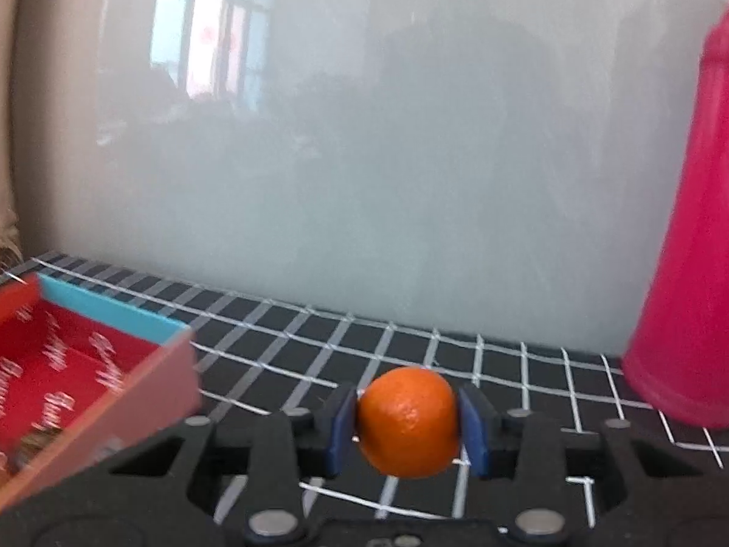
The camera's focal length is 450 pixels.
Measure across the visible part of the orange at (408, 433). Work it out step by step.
True size: about 3.1 cm
Edge pixels: (403, 367), (412, 478)
Size in the image = sqrt((412 - 403)^2 + (478 - 367)^2) = 111 px
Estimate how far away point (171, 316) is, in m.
0.370
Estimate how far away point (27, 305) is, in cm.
26.1
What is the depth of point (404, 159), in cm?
39.9
